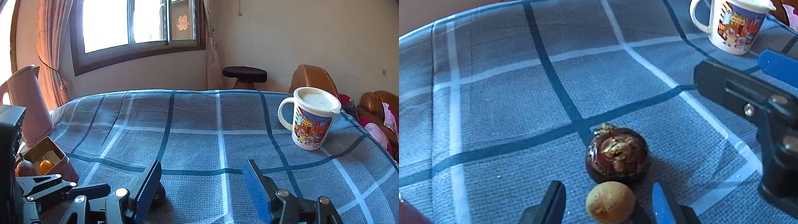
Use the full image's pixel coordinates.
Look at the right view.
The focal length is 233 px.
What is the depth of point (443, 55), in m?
0.21
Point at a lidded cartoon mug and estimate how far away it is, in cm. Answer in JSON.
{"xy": [733, 20], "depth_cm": 26.6}
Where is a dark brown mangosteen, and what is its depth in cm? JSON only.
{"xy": [617, 156], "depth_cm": 13.7}
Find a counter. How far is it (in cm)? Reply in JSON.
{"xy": [501, 81], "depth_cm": 21.9}
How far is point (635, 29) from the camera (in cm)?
29.7
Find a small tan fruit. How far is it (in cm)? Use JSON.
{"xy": [610, 203], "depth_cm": 12.2}
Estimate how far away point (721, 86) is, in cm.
9.2
